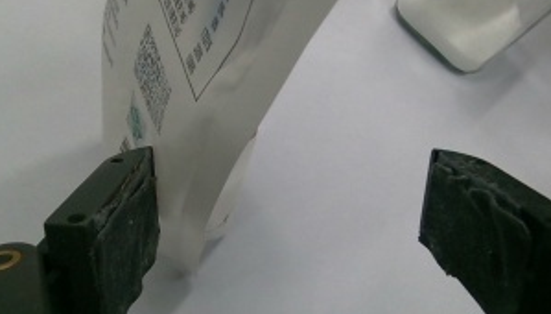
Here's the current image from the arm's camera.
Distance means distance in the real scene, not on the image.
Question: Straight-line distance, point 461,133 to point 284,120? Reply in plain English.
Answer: Going straight from point 461,133 to point 284,120 covers 11.2 centimetres.

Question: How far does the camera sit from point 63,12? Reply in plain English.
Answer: Along the camera's viewing axis, point 63,12 is 17.7 centimetres out.

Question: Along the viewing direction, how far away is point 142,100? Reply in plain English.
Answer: In this image, the depth of point 142,100 is roughly 10.4 centimetres.

